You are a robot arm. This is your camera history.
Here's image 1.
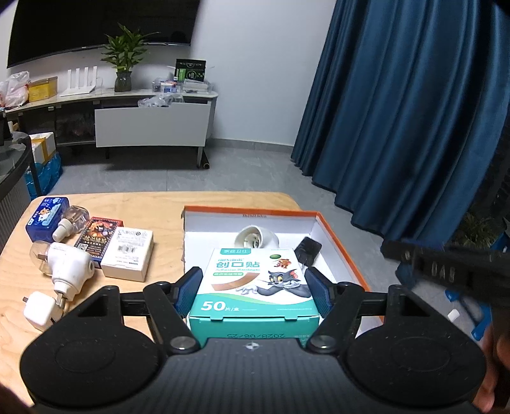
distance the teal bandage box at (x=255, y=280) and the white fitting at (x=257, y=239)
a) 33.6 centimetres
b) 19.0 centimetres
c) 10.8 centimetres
b
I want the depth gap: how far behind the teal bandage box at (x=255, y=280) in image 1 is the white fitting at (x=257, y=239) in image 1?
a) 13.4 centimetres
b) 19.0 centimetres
b
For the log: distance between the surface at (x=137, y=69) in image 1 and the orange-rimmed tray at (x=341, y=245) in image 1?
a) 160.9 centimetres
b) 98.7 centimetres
a
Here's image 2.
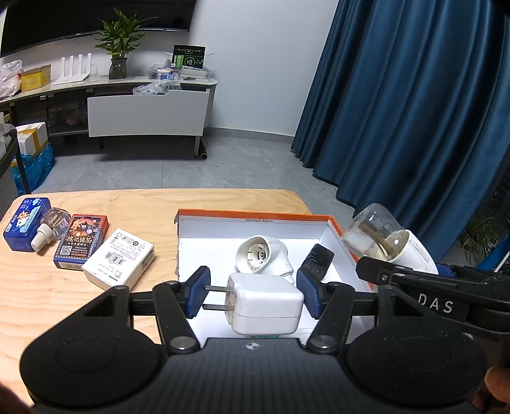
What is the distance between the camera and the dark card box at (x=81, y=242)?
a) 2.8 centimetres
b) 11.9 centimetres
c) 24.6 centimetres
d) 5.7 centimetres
c
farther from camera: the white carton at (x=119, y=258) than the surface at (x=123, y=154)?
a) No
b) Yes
a
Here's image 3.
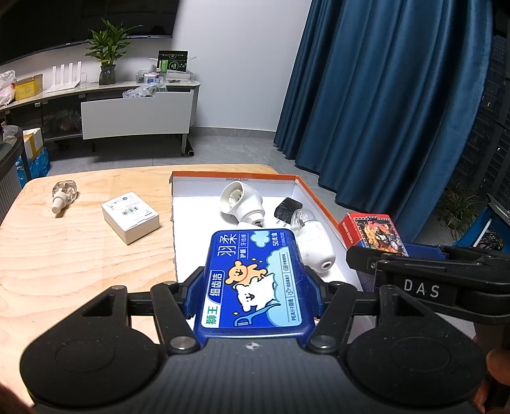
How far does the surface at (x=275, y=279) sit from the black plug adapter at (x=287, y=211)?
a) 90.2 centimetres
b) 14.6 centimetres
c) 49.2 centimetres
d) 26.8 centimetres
d
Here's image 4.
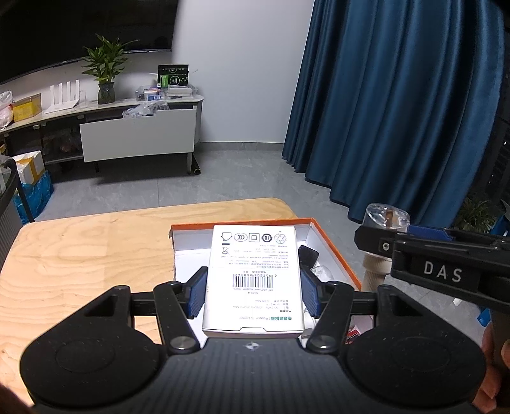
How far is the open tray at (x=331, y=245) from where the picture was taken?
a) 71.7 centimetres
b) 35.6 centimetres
b
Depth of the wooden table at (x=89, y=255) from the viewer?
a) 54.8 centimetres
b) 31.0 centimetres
b
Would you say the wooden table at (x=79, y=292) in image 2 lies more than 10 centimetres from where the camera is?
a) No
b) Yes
b
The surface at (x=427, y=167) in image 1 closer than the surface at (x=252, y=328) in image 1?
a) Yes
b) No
b
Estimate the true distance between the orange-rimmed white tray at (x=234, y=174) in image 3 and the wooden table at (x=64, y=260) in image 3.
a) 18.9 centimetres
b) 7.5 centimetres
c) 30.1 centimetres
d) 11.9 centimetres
c
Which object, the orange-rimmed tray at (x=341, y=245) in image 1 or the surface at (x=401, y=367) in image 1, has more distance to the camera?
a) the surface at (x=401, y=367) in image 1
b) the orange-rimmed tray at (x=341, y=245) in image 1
b
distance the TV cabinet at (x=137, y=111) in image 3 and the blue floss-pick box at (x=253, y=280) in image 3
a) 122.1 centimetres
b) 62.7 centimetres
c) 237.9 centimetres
a
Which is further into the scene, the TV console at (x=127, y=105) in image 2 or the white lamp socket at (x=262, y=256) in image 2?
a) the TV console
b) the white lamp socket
a
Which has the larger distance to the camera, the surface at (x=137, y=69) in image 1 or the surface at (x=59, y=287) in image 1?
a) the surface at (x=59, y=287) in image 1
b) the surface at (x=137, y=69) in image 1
b
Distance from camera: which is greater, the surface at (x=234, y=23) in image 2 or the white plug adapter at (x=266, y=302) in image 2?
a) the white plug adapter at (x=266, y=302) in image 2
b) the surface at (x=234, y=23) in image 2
b
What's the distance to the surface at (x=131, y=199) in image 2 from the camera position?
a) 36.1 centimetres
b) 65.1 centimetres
a
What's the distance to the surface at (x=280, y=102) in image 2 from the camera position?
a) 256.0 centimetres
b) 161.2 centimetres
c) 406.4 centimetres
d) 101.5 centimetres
b
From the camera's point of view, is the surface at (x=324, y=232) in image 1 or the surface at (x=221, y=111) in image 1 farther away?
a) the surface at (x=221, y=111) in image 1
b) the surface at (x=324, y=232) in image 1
a
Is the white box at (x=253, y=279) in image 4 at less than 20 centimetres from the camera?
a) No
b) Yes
b
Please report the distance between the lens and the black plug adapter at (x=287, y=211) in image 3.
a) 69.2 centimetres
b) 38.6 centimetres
b
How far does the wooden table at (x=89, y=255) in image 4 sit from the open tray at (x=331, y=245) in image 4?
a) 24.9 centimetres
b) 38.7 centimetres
b
